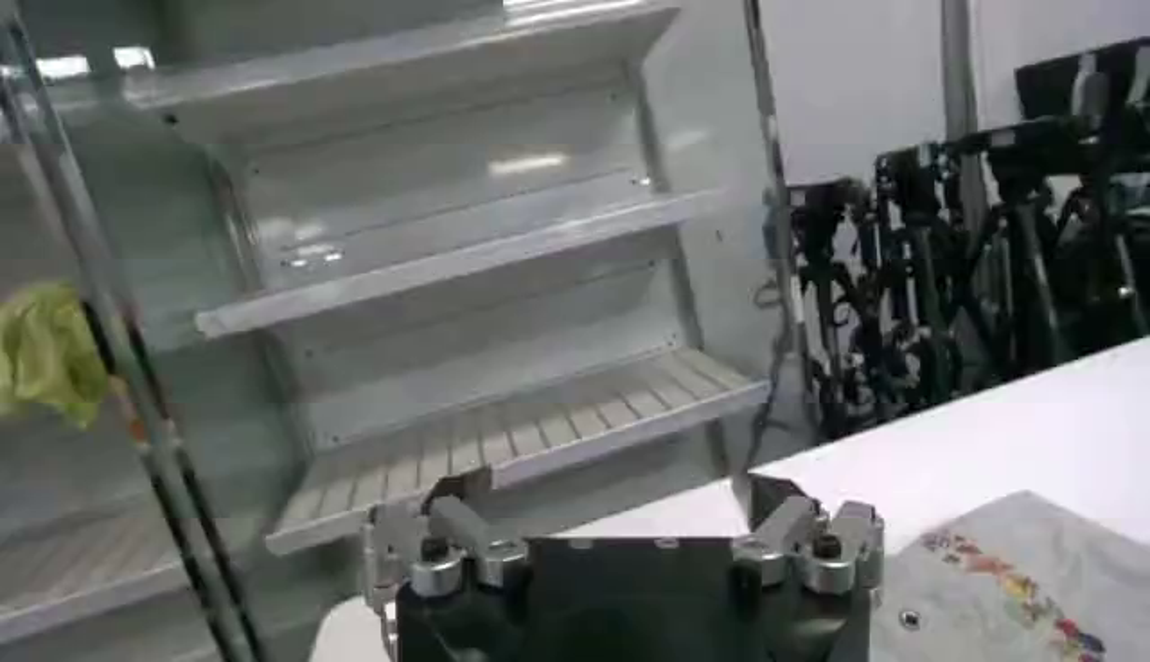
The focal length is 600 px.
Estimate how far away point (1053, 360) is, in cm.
130.0
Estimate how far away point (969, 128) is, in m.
1.78
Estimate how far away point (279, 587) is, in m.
1.00
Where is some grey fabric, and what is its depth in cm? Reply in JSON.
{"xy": [1025, 581], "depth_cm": 40.0}
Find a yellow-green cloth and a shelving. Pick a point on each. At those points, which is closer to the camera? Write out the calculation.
Yellow-green cloth: pixel (54, 375), depth ≈ 81.1 cm
Shelving: pixel (536, 432), depth ≈ 113.6 cm
Depths: 81.1 < 113.6
Closer to the camera: yellow-green cloth
